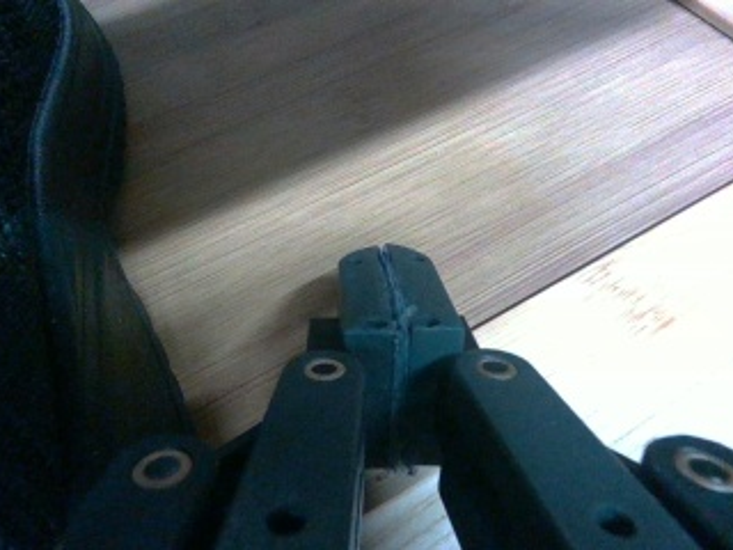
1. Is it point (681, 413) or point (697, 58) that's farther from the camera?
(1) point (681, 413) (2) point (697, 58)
2
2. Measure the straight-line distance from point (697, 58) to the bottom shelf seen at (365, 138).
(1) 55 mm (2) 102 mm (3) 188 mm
2
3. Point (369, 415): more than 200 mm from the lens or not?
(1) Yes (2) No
2
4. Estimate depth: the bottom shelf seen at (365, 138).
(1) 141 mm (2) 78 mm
1
